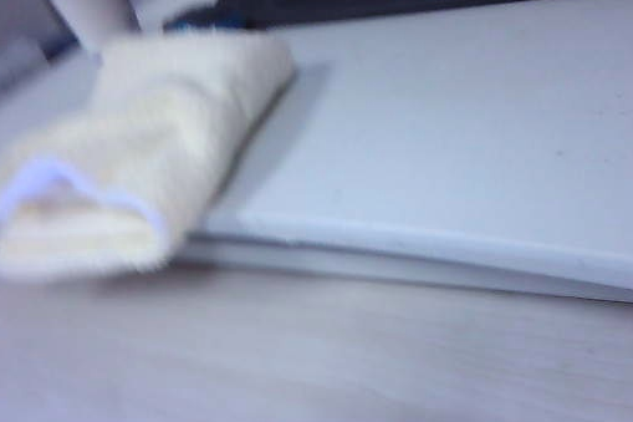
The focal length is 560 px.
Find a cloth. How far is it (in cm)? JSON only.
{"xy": [101, 192], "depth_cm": 31.0}
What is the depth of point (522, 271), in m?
0.24
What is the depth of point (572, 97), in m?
0.30
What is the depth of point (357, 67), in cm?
42.2
